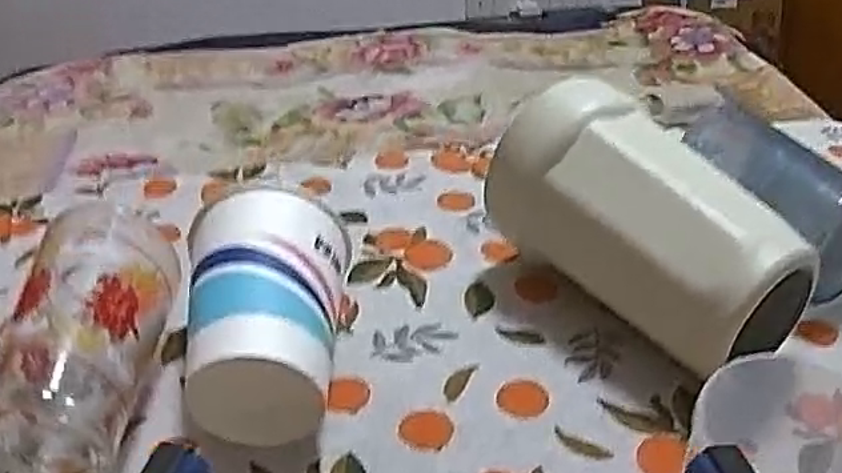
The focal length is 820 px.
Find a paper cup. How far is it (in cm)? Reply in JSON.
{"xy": [269, 252], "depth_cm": 29.8}
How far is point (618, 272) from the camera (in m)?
0.322
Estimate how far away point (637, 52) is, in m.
1.427
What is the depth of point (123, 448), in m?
0.290
